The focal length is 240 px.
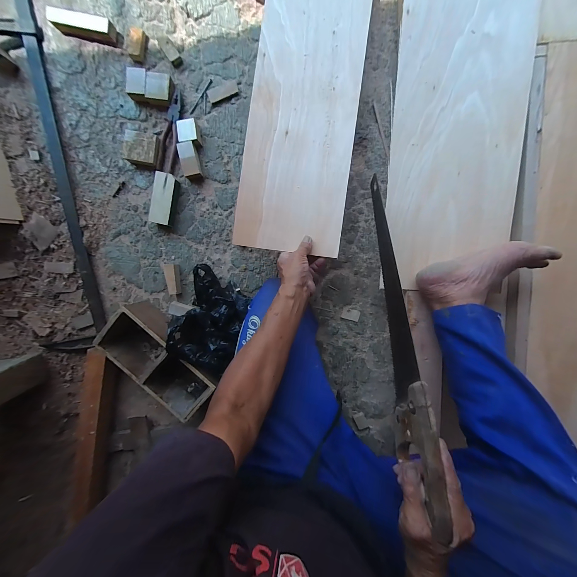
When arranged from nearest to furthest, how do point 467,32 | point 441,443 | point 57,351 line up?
1. point 441,443
2. point 467,32
3. point 57,351

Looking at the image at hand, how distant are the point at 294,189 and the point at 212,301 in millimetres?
356

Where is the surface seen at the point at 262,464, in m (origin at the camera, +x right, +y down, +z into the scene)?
(-0.041, 0.272, 0.380)

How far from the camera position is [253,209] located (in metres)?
0.510

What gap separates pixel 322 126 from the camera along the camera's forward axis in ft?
1.658

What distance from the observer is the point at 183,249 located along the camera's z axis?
26.43 inches

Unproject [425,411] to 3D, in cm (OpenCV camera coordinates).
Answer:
(17.0, 15.3, 30.5)

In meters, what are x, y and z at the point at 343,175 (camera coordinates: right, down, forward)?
(0.113, -0.233, 0.503)

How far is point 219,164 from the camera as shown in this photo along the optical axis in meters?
0.639

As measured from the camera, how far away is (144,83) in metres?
0.593

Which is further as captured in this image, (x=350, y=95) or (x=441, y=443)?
(x=350, y=95)

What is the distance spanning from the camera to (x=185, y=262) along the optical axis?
0.675 meters

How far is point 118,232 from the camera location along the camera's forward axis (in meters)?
0.668

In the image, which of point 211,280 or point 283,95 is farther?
point 211,280

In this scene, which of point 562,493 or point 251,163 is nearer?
point 562,493

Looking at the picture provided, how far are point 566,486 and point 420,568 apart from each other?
24.2cm

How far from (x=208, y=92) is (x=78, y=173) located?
0.404 metres

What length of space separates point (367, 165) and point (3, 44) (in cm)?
95.4

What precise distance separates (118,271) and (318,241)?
570 mm

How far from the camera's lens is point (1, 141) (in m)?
0.624

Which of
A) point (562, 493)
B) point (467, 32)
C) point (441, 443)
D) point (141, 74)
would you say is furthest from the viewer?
point (141, 74)

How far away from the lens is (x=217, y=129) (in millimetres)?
629

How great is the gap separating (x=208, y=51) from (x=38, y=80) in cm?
43.4
